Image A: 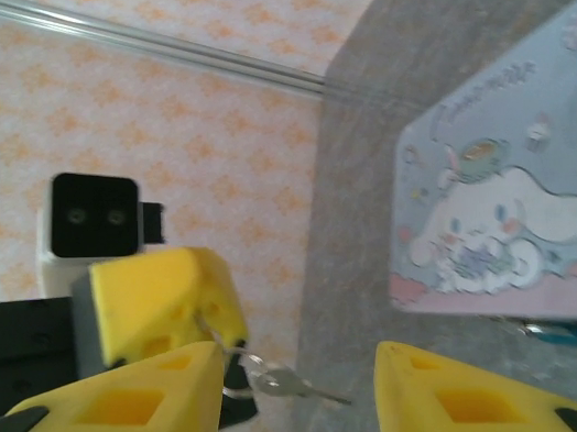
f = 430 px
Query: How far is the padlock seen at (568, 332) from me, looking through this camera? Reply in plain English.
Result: The depth of the padlock seen at (568, 332) is 0.207 metres.
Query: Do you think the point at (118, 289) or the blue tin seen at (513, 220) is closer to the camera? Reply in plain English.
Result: Weighing the point at (118, 289) against the blue tin seen at (513, 220) for camera distance, the nearer is the point at (118, 289).
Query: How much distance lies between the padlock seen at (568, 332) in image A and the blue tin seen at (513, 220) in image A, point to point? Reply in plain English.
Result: The segment joining the padlock seen at (568, 332) in image A and the blue tin seen at (513, 220) in image A has a length of 0.068 metres.
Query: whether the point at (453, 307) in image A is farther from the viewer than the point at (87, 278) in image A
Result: Yes.
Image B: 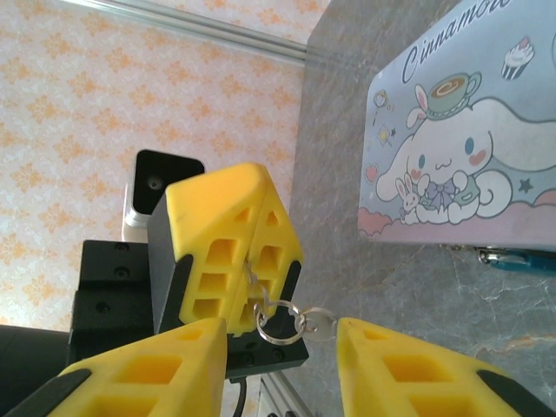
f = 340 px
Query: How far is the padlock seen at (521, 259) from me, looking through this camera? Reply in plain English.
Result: Relative to the camera, the padlock seen at (521, 259) sits at a depth of 0.176 metres.
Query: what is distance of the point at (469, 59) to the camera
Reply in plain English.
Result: The distance between the lens and the point at (469, 59) is 0.167 metres.
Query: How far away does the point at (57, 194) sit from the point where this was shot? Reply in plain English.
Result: The point at (57, 194) sits 0.678 metres from the camera.
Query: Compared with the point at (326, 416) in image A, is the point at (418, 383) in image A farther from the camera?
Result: No.
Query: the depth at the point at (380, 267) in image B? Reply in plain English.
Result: Looking through the camera, the point at (380, 267) in image B is about 0.354 metres away.
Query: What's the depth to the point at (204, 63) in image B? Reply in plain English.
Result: The camera is separated from the point at (204, 63) in image B by 0.784 metres.
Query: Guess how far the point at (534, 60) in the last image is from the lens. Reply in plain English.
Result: Measured from the camera, the point at (534, 60) in the last image is 0.133 metres away.
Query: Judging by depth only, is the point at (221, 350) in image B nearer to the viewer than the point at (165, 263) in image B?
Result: Yes.
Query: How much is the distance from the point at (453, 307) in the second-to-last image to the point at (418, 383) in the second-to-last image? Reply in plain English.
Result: Going straight from the point at (453, 307) in the second-to-last image to the point at (418, 383) in the second-to-last image covers 0.165 metres.
